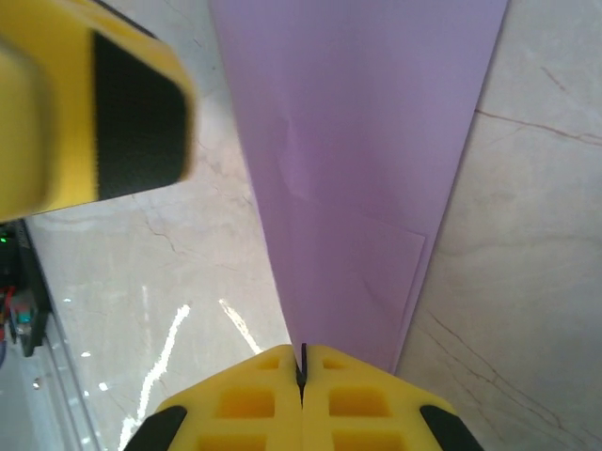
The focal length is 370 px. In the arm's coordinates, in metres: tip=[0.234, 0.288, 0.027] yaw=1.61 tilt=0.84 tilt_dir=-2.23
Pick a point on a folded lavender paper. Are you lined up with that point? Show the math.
Folded lavender paper: at (367, 141)
Spot straight below the gripper: (344, 349)
Error right in the picture ≈ 0.010 m
Error up in the picture ≈ 0.059 m
Picture right, in the arm's axes = (cos(yaw), sin(yaw)) = (cos(1.61), sin(1.61)) = (-0.039, 0.999)
Picture up, in the arm's axes = (-sin(yaw), cos(yaw)) = (-0.999, -0.039)
Move = error right × picture right + error up × picture up = 0.010 × (-0.039, 0.999) + 0.059 × (-0.999, -0.039) = (-0.059, 0.008) m
New position = tip + move = (0.234, 0.288) + (-0.059, 0.008) = (0.175, 0.296) m
Length of the move = √((-0.059)² + 0.008²) = 0.060 m
Lined up (within 0.02 m)? 0.060 ≥ 0.02, so no
